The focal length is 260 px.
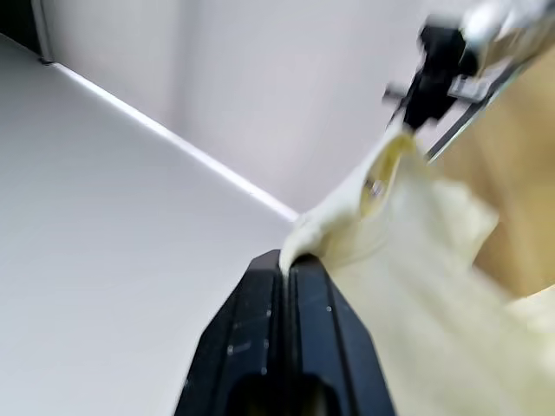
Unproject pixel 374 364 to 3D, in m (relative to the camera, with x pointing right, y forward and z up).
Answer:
(0.020, 0.057, -0.030)

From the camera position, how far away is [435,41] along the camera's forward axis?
0.285 metres

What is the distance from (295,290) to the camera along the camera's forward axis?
0.068 m

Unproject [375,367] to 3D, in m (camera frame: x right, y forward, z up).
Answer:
(0.020, 0.056, -0.030)

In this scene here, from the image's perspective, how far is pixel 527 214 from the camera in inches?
16.96

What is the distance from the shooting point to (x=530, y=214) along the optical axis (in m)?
0.426

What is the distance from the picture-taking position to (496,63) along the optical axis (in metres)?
0.334

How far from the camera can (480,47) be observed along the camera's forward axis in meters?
0.305

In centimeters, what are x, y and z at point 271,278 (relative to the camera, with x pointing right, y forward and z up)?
(-0.3, 6.9, -1.4)

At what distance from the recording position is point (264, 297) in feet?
0.211

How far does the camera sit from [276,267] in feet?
0.246

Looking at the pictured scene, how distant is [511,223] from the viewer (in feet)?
1.477
